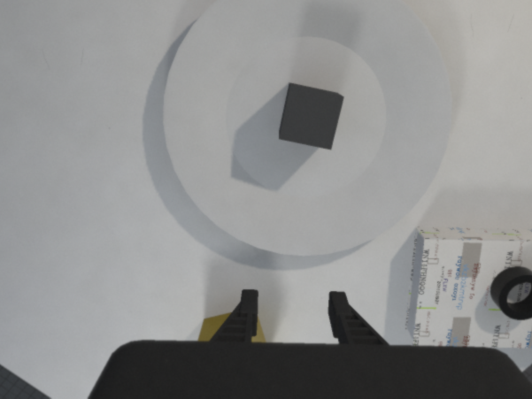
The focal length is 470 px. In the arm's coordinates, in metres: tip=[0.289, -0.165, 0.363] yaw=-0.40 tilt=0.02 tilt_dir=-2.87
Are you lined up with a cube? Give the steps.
Cube: at (310, 116)
Spot straight below the gripper: (284, 147)
Gap right in the image ≈ 0.021 m
Gap up in the image ≈ 0.037 m
Image right, in the arm's axes = (cos(yaw), sin(yaw)) = (cos(-0.40), sin(-0.40)) = (0.921, -0.389)
Image up, in the arm's axes = (-sin(yaw), cos(yaw)) = (0.389, 0.921)
Move = gap right × image right + gap up × image up = 0.021 × (0.921, -0.389) + 0.037 × (0.389, 0.921) = (0.034, 0.026) m
Target = tip + move = (0.289, -0.165) + (0.034, 0.026) = (0.323, -0.139) m
Distance to move = √(0.034² + 0.026²) = 0.043 m
Lined up (within 0.02 m)? 0.043 ≥ 0.02, so no
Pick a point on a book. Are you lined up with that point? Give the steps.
Book: at (466, 282)
Spot straight below the gripper: (284, 147)
Gap right in the image ≈ 0.183 m
Gap up in the image ≈ -0.126 m
Image right, in the arm's axes = (cos(yaw), sin(yaw)) = (cos(-0.40), sin(-0.40)) = (0.921, -0.389)
Image up, in the arm's axes = (-sin(yaw), cos(yaw)) = (0.389, 0.921)
Move = gap right × image right + gap up × image up = 0.183 × (0.921, -0.389) + (-0.126) × (0.389, 0.921) = (0.120, -0.187) m
Target = tip + move = (0.289, -0.165) + (0.120, -0.187) = (0.409, -0.352) m
Distance to move = √(0.120² + (-0.187)²) = 0.222 m
Lined up (within 0.02 m)? 0.222 ≥ 0.02, so no
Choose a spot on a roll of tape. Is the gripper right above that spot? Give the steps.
Roll of tape: at (528, 303)
Spot straight below the gripper: (284, 147)
Gap right in the image ≈ 0.242 m
Gap up in the image ≈ -0.142 m
Image right, in the arm's axes = (cos(yaw), sin(yaw)) = (cos(-0.40), sin(-0.40)) = (0.921, -0.389)
Image up, in the arm's axes = (-sin(yaw), cos(yaw)) = (0.389, 0.921)
Move = gap right × image right + gap up × image up = 0.242 × (0.921, -0.389) + (-0.142) × (0.389, 0.921) = (0.168, -0.225) m
Target = tip + move = (0.289, -0.165) + (0.168, -0.225) = (0.457, -0.390) m
Distance to move = √(0.168² + (-0.225)²) = 0.281 m
Lined up (within 0.02 m)? 0.281 ≥ 0.02, so no
